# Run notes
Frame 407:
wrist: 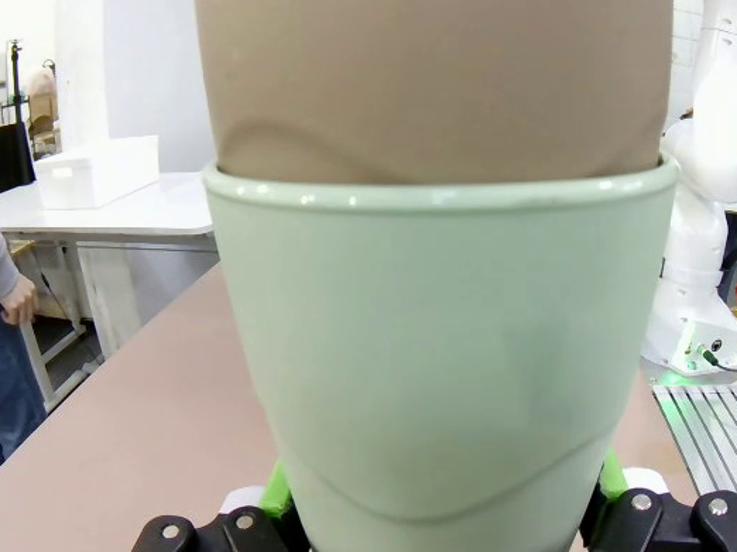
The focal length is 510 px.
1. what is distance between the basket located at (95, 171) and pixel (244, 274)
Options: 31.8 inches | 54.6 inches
54.6 inches
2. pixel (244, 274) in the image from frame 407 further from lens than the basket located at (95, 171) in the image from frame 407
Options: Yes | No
No
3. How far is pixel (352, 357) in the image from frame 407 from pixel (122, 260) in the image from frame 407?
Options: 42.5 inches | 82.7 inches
82.7 inches
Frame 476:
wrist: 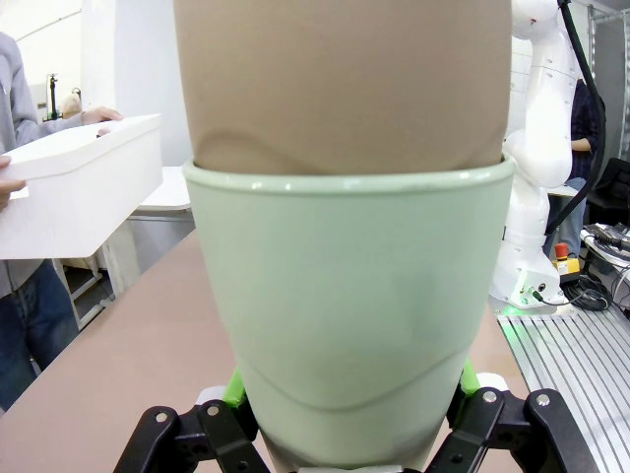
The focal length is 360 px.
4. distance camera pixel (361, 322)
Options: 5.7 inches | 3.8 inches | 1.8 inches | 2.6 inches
2.6 inches
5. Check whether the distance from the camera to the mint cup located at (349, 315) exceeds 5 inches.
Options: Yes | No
No
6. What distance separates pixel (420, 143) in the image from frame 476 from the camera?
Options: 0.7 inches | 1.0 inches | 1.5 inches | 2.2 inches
2.2 inches
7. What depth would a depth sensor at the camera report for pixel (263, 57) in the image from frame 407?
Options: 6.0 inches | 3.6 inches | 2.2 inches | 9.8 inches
2.2 inches
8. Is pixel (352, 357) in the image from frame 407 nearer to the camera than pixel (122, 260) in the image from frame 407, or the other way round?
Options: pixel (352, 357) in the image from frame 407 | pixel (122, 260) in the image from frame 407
pixel (352, 357) in the image from frame 407
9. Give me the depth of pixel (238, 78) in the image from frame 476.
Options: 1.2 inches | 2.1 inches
2.1 inches
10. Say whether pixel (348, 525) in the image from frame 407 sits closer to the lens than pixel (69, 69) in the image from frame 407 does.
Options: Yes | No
Yes
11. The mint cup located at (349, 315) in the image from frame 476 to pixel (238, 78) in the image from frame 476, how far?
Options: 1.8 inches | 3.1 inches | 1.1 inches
1.8 inches
